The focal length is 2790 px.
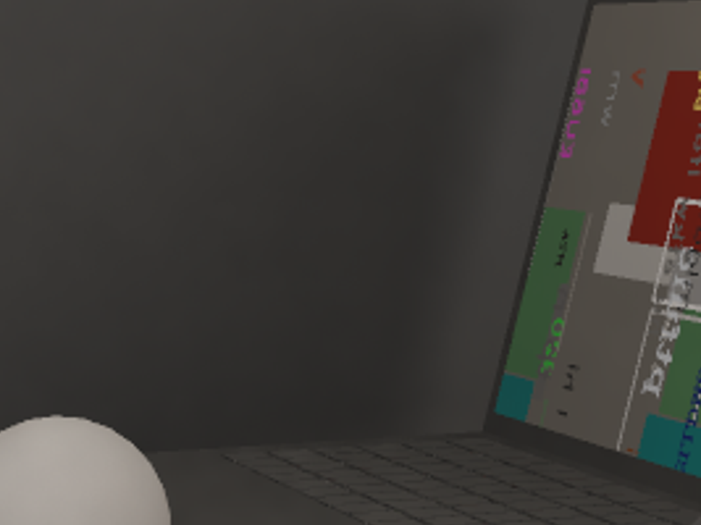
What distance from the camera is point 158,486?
81.4cm

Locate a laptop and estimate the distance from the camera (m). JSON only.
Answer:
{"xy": [597, 358], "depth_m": 1.081}

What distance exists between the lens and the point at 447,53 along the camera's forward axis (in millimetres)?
1189

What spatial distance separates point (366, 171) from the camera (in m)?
1.175

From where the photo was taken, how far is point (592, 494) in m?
1.001
